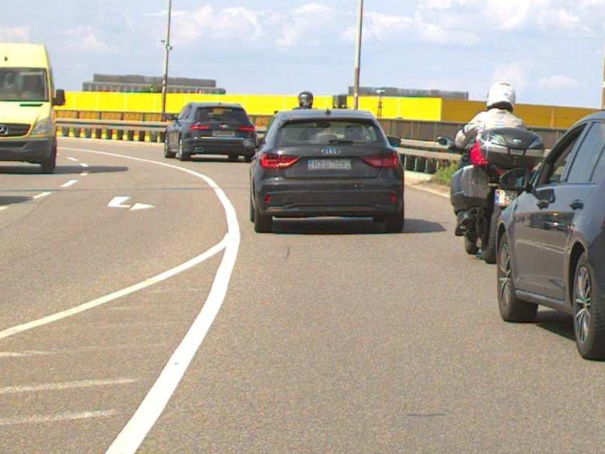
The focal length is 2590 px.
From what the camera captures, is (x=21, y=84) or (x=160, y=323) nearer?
(x=160, y=323)

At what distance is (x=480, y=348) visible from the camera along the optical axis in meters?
15.9

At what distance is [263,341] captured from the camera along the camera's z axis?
16.3 m

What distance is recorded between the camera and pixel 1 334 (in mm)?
16703

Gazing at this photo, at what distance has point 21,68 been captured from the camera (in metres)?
53.1

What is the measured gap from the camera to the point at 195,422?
40.1ft

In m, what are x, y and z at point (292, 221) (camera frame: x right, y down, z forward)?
(-0.11, -0.06, 28.89)

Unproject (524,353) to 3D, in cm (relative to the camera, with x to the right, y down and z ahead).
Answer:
(133, 75, 1552)

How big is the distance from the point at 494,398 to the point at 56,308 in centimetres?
631

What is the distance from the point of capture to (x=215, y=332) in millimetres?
16900

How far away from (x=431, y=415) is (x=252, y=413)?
2.85ft

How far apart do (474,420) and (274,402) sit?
1.19 meters

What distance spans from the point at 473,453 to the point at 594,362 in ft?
13.3

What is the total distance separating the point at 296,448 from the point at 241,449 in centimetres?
27

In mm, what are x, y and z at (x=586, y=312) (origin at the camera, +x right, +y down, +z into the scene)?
(1695, 507, 15436)

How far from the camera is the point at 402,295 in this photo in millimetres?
20102

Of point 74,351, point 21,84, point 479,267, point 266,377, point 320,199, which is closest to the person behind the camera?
point 266,377

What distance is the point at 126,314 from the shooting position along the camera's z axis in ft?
59.7

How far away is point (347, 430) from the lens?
12.0m

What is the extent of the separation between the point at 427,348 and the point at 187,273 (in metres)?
7.01

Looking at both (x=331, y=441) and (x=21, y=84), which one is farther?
(x=21, y=84)

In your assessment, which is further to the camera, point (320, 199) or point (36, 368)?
point (320, 199)

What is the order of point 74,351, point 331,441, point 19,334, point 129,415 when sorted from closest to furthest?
point 331,441 → point 129,415 → point 74,351 → point 19,334
